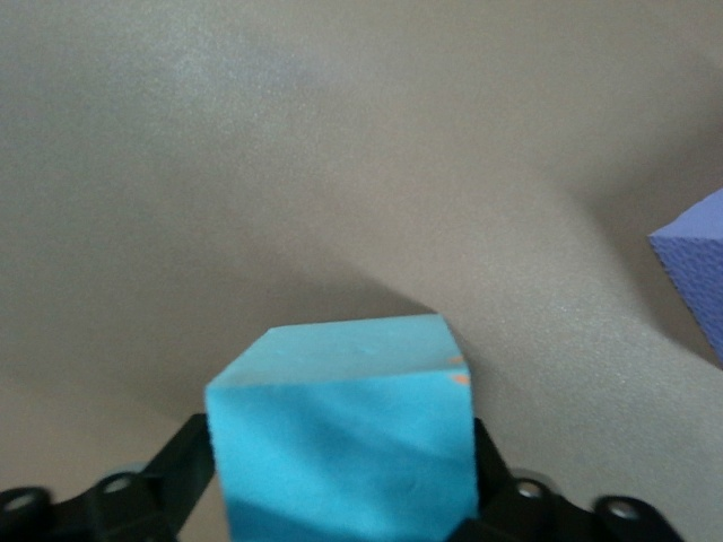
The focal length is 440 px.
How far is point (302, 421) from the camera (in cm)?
9.7
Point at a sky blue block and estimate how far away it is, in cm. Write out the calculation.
Location: (340, 420)
Edge pixels: (213, 446), (472, 424)
Span in pixels = √((472 − 213)² + (446 − 424)²) = 260 px
Real span ≈ 5.8 cm
Depth = focal length × real span ÷ span in pixels = 440 × 5.8 ÷ 260 = 9.8 cm
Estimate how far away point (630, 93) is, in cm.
14.2
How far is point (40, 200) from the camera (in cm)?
15.5
